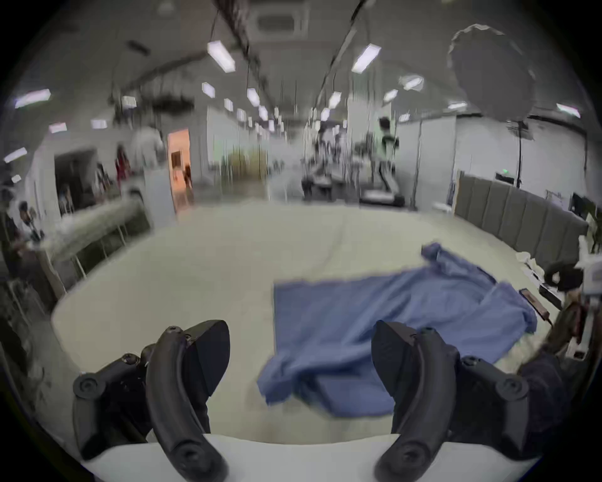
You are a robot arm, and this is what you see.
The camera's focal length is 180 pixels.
**Question:** what depth is point [327, 289] at
(in inches) Tell me briefly.
**Answer:** Maybe 17.3 inches.

**Question:** Please compute the straight-line distance between point [414, 192] and point [387, 256]. (in inches) Tell me briefly.
**Answer:** Close to 131.3 inches.

**Question:** Can you tell how much farther the camera is from point [414, 192] than from point [388, 310]? (in inches) Tell me briefly.
**Answer:** Around 107.5 inches deeper.

**Question:** Is the distance from the camera to point [372, 244] smaller than the distance from the camera to point [387, 256]? Return a boolean.
**Answer:** False

